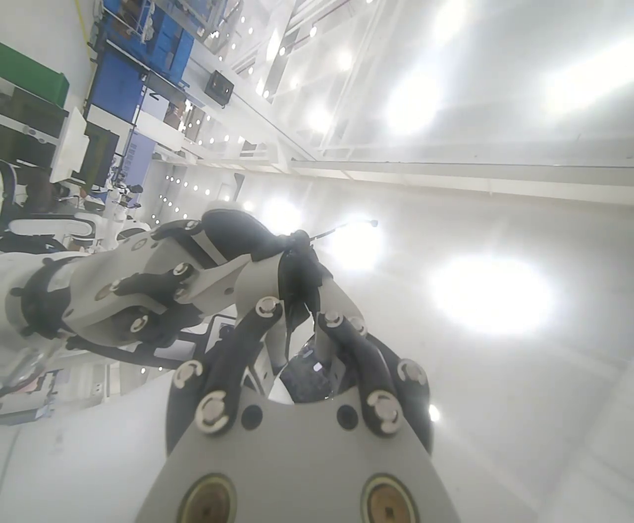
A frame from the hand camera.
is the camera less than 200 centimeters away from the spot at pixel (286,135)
Nope
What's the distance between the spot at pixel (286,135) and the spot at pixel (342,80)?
The direct distance between the spot at pixel (286,135) and the spot at pixel (342,80) works out to 153 centimeters.
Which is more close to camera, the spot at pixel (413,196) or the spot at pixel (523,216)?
Of the spot at pixel (413,196) and the spot at pixel (523,216), the camera is closer to the spot at pixel (523,216).
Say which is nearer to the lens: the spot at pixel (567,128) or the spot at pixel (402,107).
Of the two, the spot at pixel (567,128) and the spot at pixel (402,107), the one nearest the camera is the spot at pixel (567,128).
